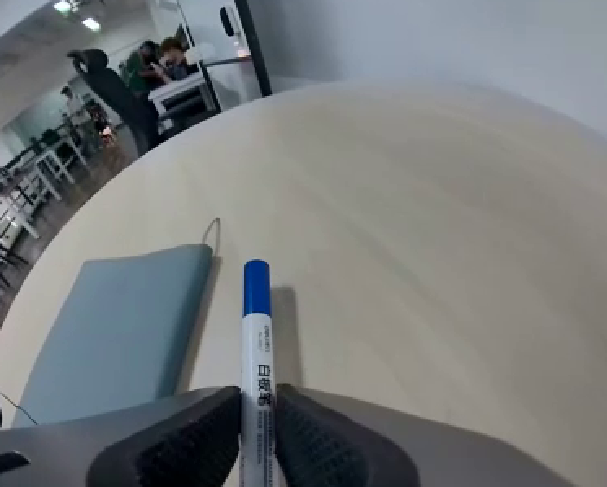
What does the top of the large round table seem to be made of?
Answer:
It seems to be made of pale wood or a wood-look laminate.
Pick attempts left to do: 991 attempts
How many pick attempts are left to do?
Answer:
There are 991 attempts left to do.
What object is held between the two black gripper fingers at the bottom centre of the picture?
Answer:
It is a white marker pen with a blue cap.
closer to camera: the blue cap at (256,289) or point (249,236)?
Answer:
The blue cap at (256,289).
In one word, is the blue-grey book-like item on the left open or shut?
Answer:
Shut
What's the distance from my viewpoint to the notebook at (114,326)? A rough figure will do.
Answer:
Around 14 cm.
